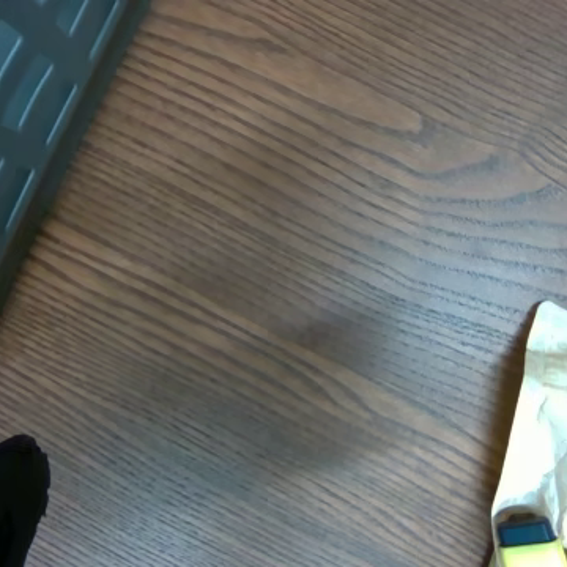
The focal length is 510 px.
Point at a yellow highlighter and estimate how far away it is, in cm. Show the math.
Location: (529, 528)
Opposite edges: (496, 540), (559, 540)
Size in pixels = 559 − 496 = 63 px
True size ≈ 2.5 cm
Distance = focal length × true size / size in pixels = 510 × 2.5 / 63 = 20.2 cm
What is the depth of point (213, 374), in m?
0.239
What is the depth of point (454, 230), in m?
0.240
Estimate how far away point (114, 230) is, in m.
0.238
